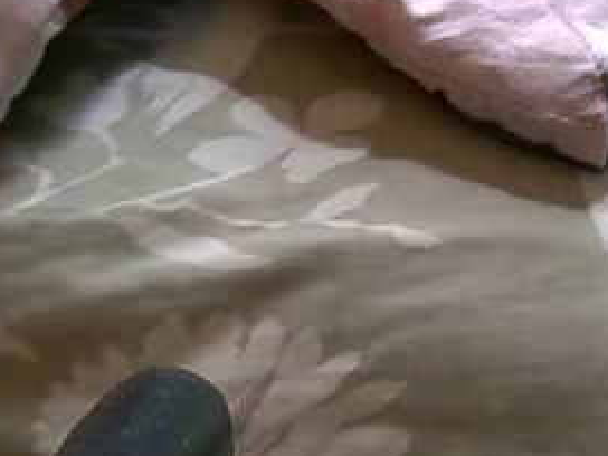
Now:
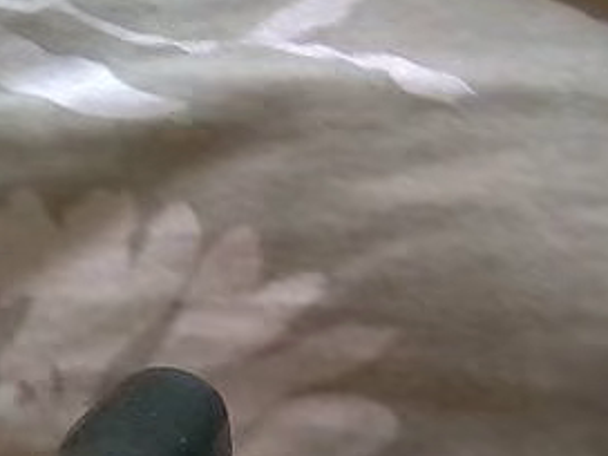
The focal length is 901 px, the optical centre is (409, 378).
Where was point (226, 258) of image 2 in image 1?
[299, 347]
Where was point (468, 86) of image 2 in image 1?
[438, 238]
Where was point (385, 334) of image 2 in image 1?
[398, 385]
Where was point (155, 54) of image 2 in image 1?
[249, 231]
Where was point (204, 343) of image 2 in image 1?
[288, 399]
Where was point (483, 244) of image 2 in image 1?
[454, 328]
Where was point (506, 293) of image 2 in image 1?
[469, 356]
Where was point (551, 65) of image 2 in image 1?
[487, 224]
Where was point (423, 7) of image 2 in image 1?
[409, 195]
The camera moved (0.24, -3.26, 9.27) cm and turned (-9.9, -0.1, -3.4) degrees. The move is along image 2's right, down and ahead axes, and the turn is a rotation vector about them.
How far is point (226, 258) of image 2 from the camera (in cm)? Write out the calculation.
Same point in image 1: (299, 347)
Lens distortion: small
With the camera's turn undone = (299, 347) rotated by (9.9, 0.1, 3.4) degrees = (305, 182)
Shift in x = 305 − 226 = 79 px
Pixels from centre = 305 − 409 = -104 px
Depth = (focal length × move right − pixels from centre × move ahead) ÷ shift = (901 × 0.24 − (-104) × 9.27) ÷ 79 = (216.24 − (-964.08)) ÷ 79 = 1180.32 ÷ 79 = 14.9 cm
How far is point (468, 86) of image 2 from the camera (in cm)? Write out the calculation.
Same point in image 1: (438, 238)
Lens distortion: small
With the camera's turn undone = (438, 238) rotated by (9.9, 0.1, 3.4) degrees = (454, 75)
Shift in x = 454 − 468 = -14 px
Pixels from centre = 454 − 409 = 45 px
Depth = (focal length × move right − pixels from centre × move ahead) ÷ shift = (901 × 0.24 − 45 × 9.27) ÷ (-14) = (216.24 − 417.15) ÷ (-14) = -200.91 ÷ (-14) = 14.4 cm
